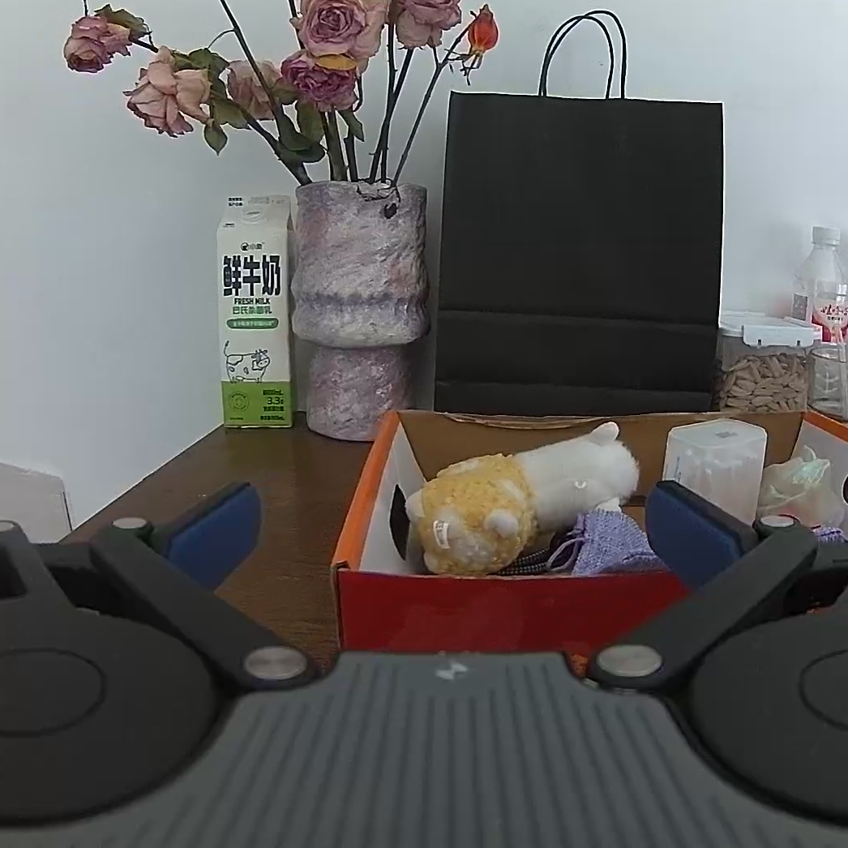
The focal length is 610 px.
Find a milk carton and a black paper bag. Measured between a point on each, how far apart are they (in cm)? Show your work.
Milk carton: pixel (254, 271), depth ≈ 56.6 cm
Black paper bag: pixel (582, 212), depth ≈ 51.8 cm
Gap across the image ≈ 31.1 cm
Depth gap = 56.6 - 51.8 = 4.8 cm
Distance = √(gap across the image² + depth gap²) = √(31.1² + 4.8²) = 31.5 cm
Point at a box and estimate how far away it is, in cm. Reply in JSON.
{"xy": [388, 608], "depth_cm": 20.2}
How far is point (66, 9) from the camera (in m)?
0.643
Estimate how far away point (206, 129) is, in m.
0.471
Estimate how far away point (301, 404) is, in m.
0.633
